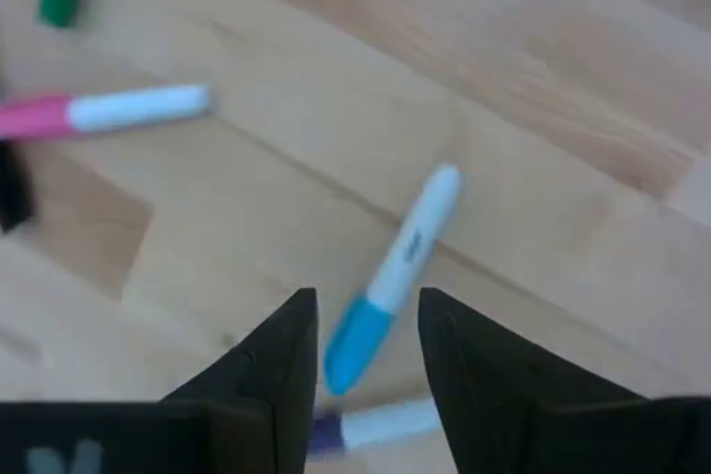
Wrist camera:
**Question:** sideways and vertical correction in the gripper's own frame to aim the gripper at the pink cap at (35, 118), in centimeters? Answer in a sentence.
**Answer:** In the gripper frame, pointing the fingers straight at the pink cap at (35, 118) calls for a shift of 11.6 cm to the left and 3.4 cm up.

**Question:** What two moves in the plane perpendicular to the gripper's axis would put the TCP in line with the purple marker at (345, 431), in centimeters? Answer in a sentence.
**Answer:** The alignment correction needed for the purple marker at (345, 431) in the gripper frame is 0.3 cm to the left and 7.5 cm down.

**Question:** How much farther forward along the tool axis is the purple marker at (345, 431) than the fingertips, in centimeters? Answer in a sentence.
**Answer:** The approach-axis offset between the TCP and the purple marker at (345, 431) is 3.3 cm.

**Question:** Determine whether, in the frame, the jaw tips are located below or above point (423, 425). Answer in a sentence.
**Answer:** The jaw tips appear above point (423, 425) in the frame.

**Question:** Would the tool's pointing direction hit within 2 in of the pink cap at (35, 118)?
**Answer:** nope

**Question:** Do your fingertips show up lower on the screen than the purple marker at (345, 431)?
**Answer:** Nope.

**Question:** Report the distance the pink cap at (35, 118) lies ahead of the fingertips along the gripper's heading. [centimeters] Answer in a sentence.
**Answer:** Measured along the approach axis, the fingertips are short of the pink cap at (35, 118) by 7.1 cm.

